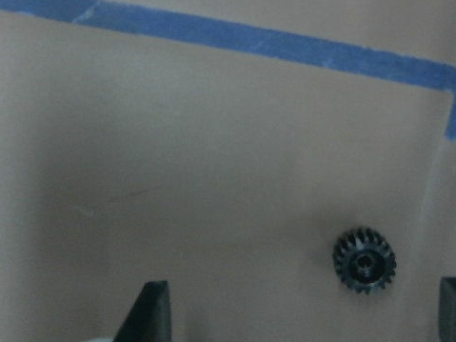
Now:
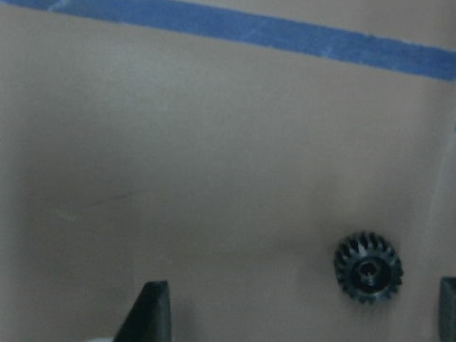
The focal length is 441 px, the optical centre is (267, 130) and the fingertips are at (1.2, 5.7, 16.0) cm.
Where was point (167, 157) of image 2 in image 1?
[179, 157]
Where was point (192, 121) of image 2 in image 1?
[203, 124]
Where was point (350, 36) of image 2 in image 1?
[349, 49]
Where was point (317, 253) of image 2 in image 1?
[317, 246]
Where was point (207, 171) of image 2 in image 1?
[216, 170]
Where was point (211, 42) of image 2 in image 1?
[222, 53]
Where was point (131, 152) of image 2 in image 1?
[146, 153]
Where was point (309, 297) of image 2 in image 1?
[310, 287]
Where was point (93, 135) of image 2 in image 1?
[111, 137]
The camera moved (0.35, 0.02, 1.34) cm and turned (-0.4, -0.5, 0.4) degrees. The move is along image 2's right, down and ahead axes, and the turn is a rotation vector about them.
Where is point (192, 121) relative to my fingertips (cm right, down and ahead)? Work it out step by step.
Match in image 1: (203, 124)
Lens distortion: small
With the camera's turn undone = (203, 124) rotated by (0.4, 0.5, -0.4) degrees = (207, 121)
Parallax in x = 207 - 192 = 15 px
Pixels from centre = 207 - 267 = -60 px
Depth = (focal length * move right - pixels from centre * move ahead) / parallax = (441 * 0.35 - (-60) * 1.34) / 15 = (154.35 - (-80.4)) / 15 = 234.75 / 15 = 15.7 cm
Right of the camera = (x - centre x) * depth / focal length = (192 - 267) * 15.7 / 441 = -2.7 cm
Down from the camera = (y - centre y) * depth / focal length = (121 - 130) * 15.7 / 441 = -0.3 cm
Offset = (right, down, depth) - fingertips = (-2.7, -0.3, 15.7) - (1.2, 5.7, 16.0) = (-3.9, -6.0, -0.3) cm
Between the fingers? no
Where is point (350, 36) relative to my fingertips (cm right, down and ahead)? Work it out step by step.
Match in image 1: (349, 49)
Lens distortion: small
With the camera's turn undone = (349, 49) rotated by (0.4, 0.5, -0.4) degrees = (353, 45)
Parallax in y = 45 - 36 = 9 px, too small to triangulate
Depth by eye: about 14.5 cm
Right of the camera = (x - centre x) * depth / focal length = (350 - 267) * 14.5 / 441 = 2.7 cm
Down from the camera = (y - centre y) * depth / focal length = (36 - 130) * 14.5 / 441 = -3.1 cm
Offset = (right, down, depth) - fingertips = (2.7, -3.1, 14.5) - (1.2, 5.7, 16.0) = (1.5, -8.8, -1.5) cm
Between the fingers? no
